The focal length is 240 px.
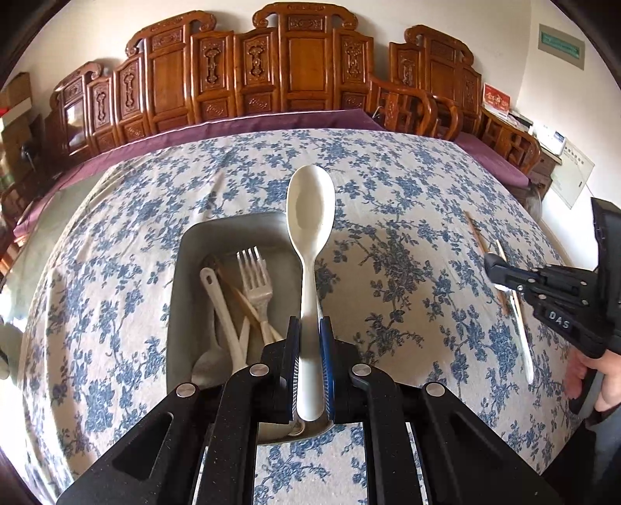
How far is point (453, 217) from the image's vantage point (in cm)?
34.4

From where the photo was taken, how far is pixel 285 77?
89.1cm

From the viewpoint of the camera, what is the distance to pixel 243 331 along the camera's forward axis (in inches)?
8.12

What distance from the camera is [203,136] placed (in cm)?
79.5

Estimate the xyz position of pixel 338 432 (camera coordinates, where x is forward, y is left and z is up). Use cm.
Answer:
(16.1, -2.3, -13.8)

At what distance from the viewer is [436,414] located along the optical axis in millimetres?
52

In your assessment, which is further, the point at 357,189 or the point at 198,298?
the point at 357,189

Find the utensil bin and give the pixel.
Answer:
[183, 280]

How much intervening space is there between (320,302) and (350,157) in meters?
0.33

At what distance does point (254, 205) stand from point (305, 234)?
0.646ft

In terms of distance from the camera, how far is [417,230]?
314 millimetres

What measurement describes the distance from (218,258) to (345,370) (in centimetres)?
22.1

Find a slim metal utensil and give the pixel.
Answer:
[522,330]

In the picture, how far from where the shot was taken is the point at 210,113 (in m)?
0.94

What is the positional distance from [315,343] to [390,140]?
1.926 feet

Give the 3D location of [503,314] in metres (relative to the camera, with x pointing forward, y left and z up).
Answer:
(0.229, -0.251, -0.065)

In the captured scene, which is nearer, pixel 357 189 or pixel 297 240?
pixel 297 240

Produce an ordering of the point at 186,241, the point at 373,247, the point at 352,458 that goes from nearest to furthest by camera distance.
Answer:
the point at 352,458 < the point at 186,241 < the point at 373,247

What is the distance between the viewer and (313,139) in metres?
0.50
